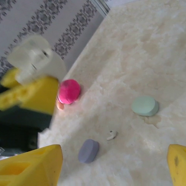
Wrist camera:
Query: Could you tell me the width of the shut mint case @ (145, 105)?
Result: 60 mm.
